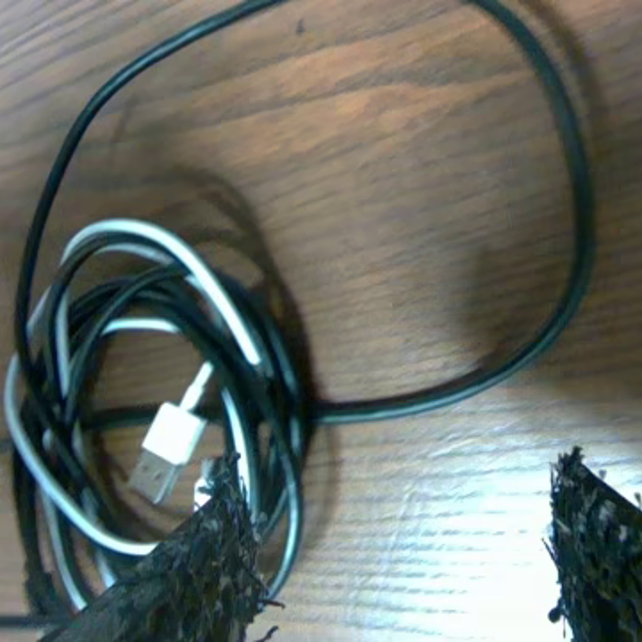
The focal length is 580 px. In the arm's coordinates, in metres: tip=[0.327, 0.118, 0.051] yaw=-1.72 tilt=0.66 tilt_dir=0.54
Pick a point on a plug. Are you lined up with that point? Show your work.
Plug: at (172, 437)
Going straight down, the gripper lands at: (491, 467)
Error right in the picture ≈ -0.087 m
Error up in the picture ≈ 0.004 m
Picture right, in the arm's axes = (cos(yaw), sin(yaw)) = (cos(-1.72), sin(-1.72)) = (-0.149, -0.989)
Picture up, in the arm's axes = (-sin(yaw), cos(yaw)) = (0.989, -0.149)
Move = error right × picture right + error up × picture up = -0.087 × (-0.149, -0.989) + 0.004 × (0.989, -0.149) = (0.017, 0.085) m
Goal = tip + move = (0.327, 0.118) + (0.017, 0.085) = (0.344, 0.203) m
Distance to move = √(0.017² + 0.085²) = 0.087 m
Lined up (within 0.02 m)? 0.087 ≥ 0.02, so no
